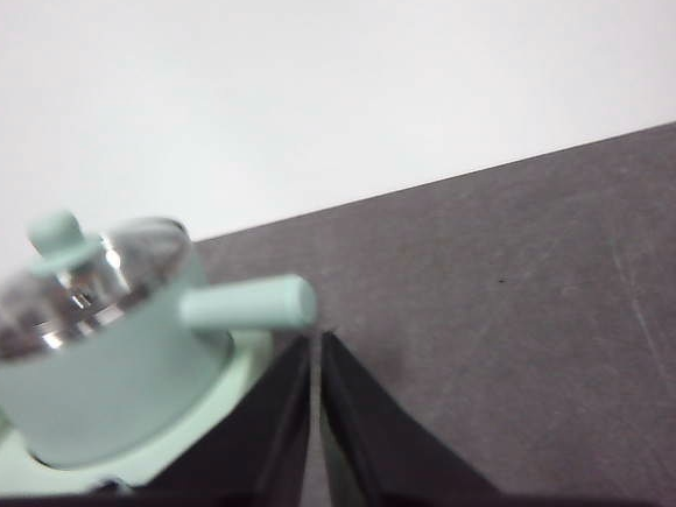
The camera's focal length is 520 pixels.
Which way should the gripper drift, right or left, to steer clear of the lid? Right
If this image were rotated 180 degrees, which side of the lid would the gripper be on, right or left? Left
